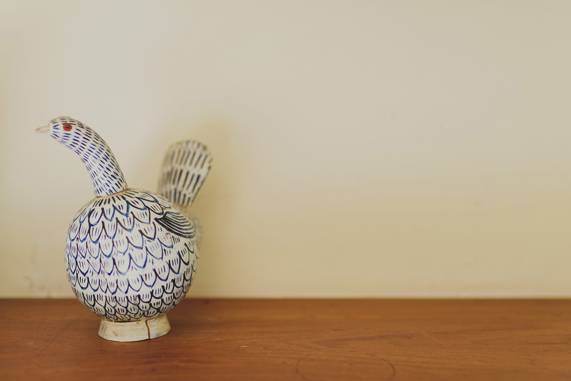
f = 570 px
longest extent of the white ceramic base (centimeters) = 5.3
